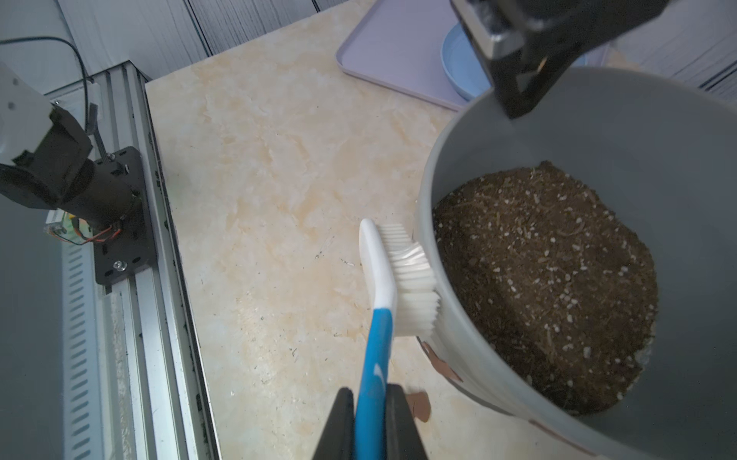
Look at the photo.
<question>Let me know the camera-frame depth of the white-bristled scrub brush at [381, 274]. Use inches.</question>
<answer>4.5 inches</answer>
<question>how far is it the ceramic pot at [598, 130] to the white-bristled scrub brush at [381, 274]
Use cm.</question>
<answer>19.2 centimetres</answer>
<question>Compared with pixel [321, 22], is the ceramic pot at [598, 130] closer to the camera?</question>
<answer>yes</answer>
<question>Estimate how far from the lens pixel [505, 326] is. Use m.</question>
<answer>0.174 metres</answer>
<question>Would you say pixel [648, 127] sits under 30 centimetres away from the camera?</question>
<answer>yes</answer>
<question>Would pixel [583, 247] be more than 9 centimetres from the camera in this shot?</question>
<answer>yes</answer>
